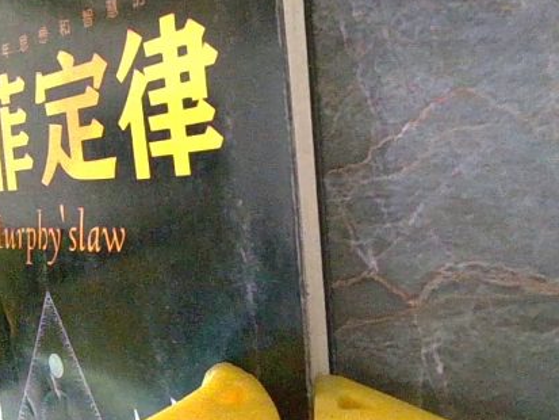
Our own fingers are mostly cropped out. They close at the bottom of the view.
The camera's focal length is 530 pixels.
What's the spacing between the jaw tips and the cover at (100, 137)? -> 6.5 cm from the fingertips.
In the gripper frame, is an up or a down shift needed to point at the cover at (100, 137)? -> You'd move up.
